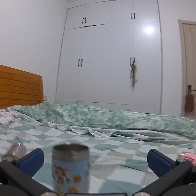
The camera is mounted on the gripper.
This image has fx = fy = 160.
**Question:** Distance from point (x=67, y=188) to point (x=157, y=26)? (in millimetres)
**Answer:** 2526

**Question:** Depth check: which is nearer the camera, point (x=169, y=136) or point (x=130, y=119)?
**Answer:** point (x=169, y=136)

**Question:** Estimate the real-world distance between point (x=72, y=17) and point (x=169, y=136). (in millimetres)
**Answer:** 2781

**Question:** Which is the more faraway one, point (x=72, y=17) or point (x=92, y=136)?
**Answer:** point (x=72, y=17)

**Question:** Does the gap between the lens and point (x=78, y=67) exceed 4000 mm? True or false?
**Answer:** False.

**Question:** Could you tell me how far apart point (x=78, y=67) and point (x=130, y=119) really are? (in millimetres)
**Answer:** 1742

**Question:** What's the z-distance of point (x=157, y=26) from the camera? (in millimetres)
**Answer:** 2195

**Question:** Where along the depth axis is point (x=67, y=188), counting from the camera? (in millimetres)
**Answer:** 267

